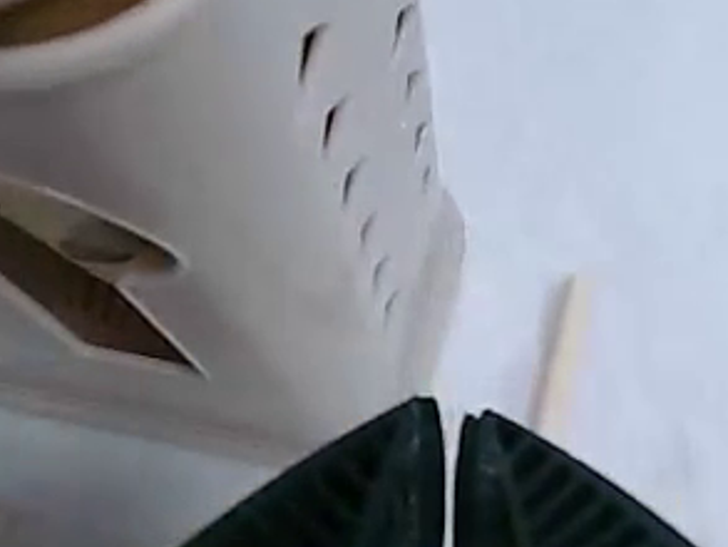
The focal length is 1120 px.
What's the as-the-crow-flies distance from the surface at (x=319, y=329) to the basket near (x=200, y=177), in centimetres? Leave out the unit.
5.4

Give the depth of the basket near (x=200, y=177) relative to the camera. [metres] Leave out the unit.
0.121

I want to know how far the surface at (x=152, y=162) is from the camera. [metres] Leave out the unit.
0.116

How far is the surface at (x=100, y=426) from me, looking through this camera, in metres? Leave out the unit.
0.255

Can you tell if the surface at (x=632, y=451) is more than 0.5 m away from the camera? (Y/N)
N

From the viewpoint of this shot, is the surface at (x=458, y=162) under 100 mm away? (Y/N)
N

